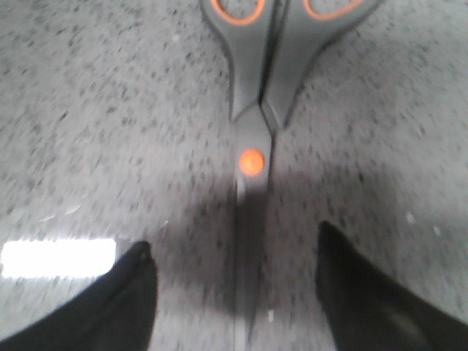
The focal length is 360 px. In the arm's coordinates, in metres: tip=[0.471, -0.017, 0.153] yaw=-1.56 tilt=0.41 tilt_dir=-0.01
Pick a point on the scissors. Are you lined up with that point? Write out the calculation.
Scissors: at (267, 73)
Going straight down, the gripper lands at: (239, 247)
Error right in the picture ~ 0.013 m
Error up in the picture ~ 0.072 m
Picture right, in the arm's axes = (cos(yaw), sin(yaw)) = (cos(-1.56), sin(-1.56)) = (0.011, -1.000)
Picture up, in the arm's axes = (-sin(yaw), cos(yaw)) = (1.000, 0.011)
Move = error right * picture right + error up * picture up = 0.013 * (0.011, -1.000) + 0.072 * (1.000, 0.011) = (0.072, -0.012) m
Goal = tip + move = (0.471, -0.017) + (0.072, -0.012) = (0.543, -0.029) m
Length of the move = sqrt(0.072**2 + (-0.012)**2) = 0.073 m
Lined up (within 0.02 m)? 0.073 >= 0.02, so no
